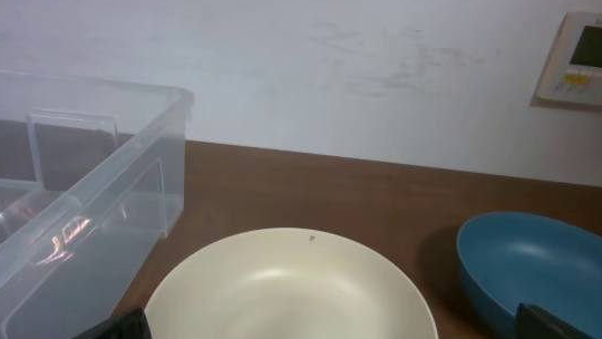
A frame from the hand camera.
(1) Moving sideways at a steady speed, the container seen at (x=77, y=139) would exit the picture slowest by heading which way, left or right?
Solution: right
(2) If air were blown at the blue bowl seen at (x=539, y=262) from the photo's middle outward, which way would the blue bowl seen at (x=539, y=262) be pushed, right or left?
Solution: right
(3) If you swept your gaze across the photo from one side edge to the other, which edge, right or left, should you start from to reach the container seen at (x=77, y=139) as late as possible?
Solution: right
